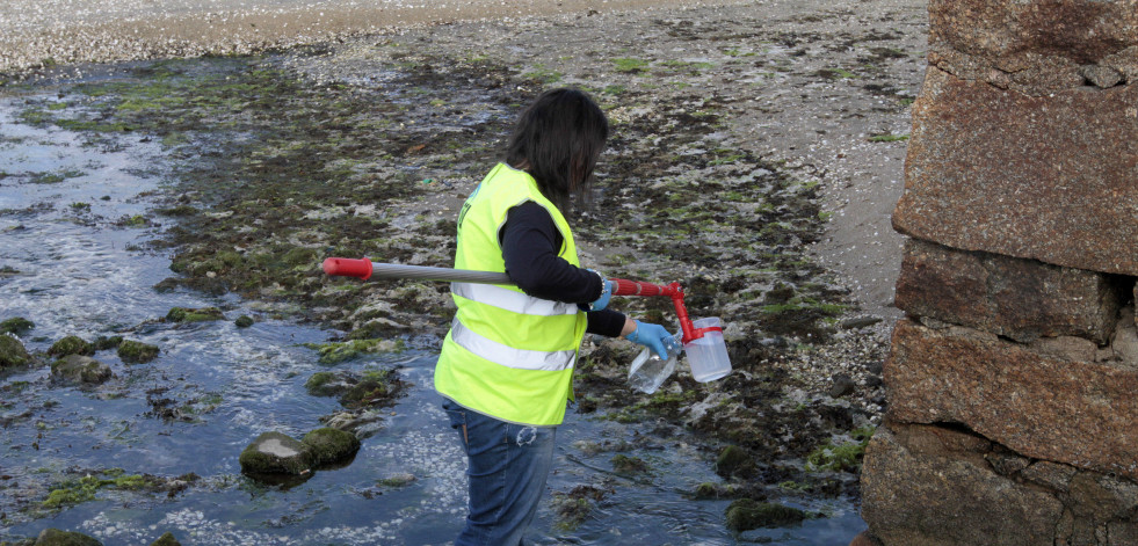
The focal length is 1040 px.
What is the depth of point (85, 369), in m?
6.805
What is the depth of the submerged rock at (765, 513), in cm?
493.0
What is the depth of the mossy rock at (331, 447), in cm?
578.5
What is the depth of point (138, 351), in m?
7.074
